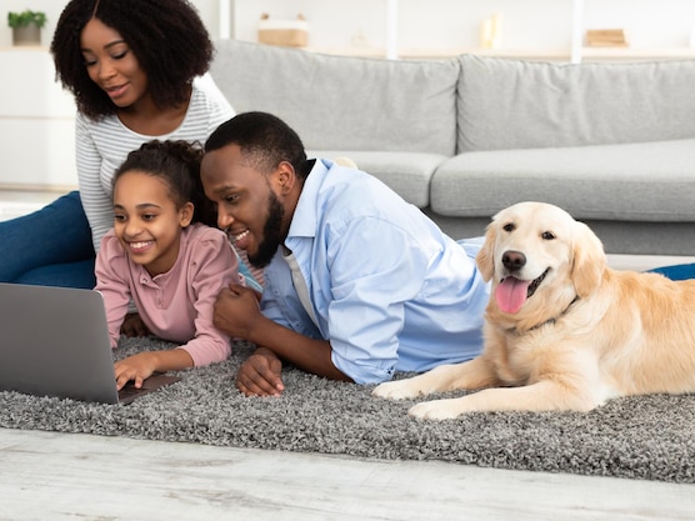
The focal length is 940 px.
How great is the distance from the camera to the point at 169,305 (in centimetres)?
238

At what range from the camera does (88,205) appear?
268 centimetres

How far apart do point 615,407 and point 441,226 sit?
1.74 m

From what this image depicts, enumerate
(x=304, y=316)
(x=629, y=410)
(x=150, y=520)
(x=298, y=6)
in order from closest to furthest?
(x=150, y=520) < (x=629, y=410) < (x=304, y=316) < (x=298, y=6)

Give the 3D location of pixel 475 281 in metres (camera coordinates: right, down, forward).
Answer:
(0.32, 0.05, 2.30)

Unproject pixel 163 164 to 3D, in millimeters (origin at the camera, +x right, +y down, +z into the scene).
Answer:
(-455, -238, 2317)

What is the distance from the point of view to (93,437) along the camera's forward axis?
1.71m

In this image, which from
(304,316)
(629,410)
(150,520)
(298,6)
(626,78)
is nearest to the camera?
(150,520)

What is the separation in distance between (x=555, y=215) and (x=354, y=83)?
2446 mm

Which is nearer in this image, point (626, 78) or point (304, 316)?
point (304, 316)

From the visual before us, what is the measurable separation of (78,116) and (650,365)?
1705 mm

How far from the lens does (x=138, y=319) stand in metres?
2.54

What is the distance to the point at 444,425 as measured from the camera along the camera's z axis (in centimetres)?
168

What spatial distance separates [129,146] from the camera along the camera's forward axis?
2.60m

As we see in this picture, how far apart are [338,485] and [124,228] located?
102cm

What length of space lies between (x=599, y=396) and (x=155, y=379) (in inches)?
36.8

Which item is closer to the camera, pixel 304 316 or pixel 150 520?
pixel 150 520

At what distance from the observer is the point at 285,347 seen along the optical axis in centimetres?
208

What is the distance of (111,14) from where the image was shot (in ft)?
8.15

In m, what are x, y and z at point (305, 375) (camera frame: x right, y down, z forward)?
(-0.09, 0.25, 2.07)

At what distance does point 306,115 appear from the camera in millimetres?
4108

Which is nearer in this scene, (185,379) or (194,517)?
(194,517)

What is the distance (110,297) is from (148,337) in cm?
18
